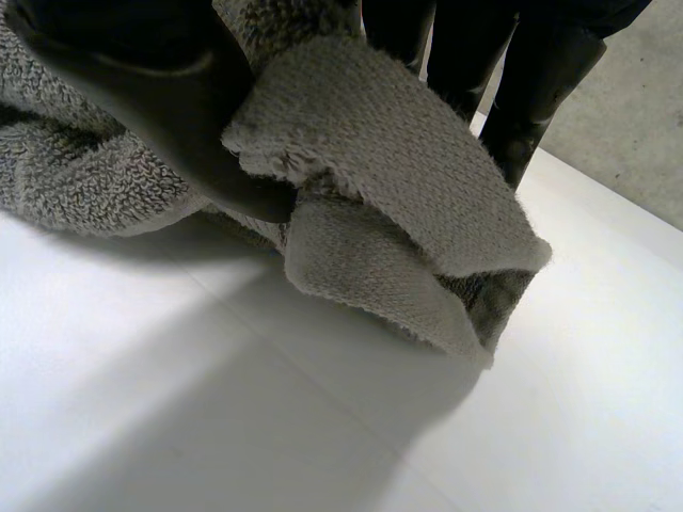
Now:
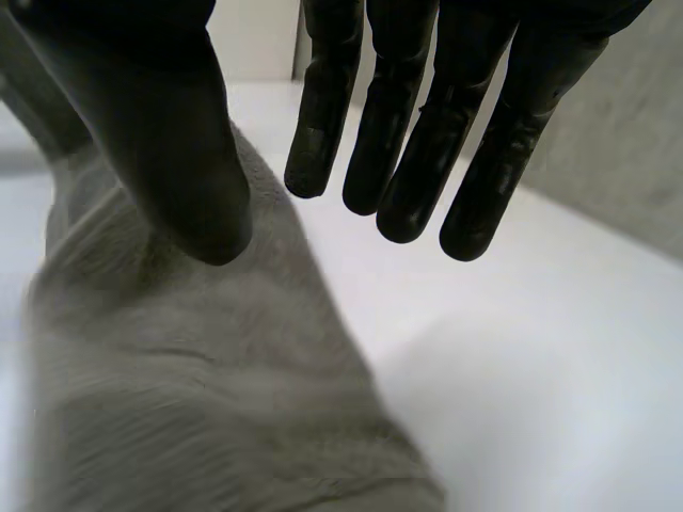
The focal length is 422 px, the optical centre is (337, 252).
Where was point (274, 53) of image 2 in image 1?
out of view
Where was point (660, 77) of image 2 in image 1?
out of view
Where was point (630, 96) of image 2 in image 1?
out of view
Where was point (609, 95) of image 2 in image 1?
out of view
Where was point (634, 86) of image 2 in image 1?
out of view
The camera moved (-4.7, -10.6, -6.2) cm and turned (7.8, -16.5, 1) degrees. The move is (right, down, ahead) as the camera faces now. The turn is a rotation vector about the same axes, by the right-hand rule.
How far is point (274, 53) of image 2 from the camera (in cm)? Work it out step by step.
In image 1: out of view, so can't triangulate
Estimated depth: about 93.7 cm
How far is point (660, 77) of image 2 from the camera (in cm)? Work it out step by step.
In image 1: out of view, so can't triangulate
Estimated depth: about 52.2 cm
